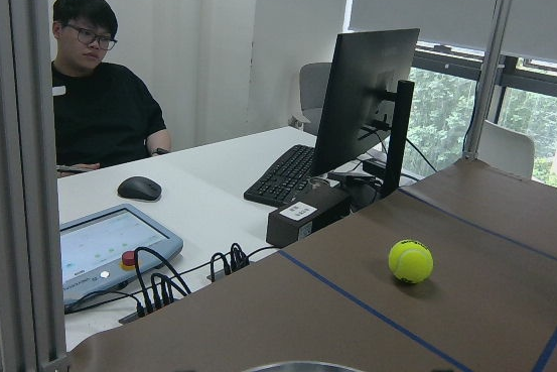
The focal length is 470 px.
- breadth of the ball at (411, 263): 6.8 cm.
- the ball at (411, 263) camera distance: 72.4 cm.
